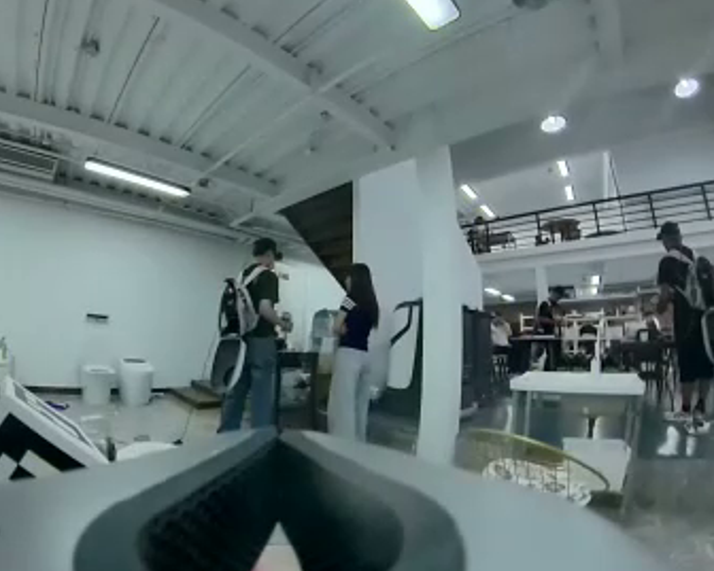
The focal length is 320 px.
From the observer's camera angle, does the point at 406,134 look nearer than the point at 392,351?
Yes

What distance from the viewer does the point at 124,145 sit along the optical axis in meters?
2.320

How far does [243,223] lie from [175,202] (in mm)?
1041

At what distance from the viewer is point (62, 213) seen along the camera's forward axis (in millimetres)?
2858

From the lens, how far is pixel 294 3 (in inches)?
57.05

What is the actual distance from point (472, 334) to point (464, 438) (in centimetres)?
99.7

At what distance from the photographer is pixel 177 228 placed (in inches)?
161.39

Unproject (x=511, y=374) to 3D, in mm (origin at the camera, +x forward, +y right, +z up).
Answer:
(5134, 2566, -1451)

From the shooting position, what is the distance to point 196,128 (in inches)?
98.66

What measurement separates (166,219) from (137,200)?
1.573 ft

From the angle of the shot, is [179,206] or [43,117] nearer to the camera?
[43,117]

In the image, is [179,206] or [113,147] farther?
[179,206]

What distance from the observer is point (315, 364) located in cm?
291.5

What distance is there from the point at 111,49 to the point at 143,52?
0.235m

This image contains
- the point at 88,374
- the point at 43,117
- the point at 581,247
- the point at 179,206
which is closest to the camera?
the point at 43,117

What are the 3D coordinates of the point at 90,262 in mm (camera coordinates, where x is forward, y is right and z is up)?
(3160, -3320, 291)

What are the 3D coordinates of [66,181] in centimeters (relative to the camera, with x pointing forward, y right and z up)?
(280.8, -347.5, 130.0)

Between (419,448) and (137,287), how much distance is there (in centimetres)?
385.4

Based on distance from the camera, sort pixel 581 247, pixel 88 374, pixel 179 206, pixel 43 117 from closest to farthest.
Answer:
pixel 43 117 < pixel 88 374 < pixel 179 206 < pixel 581 247

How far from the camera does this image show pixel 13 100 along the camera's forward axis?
148.5 centimetres

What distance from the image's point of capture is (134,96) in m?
1.952

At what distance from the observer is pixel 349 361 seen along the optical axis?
2.322 metres

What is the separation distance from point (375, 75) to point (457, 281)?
5.332 ft
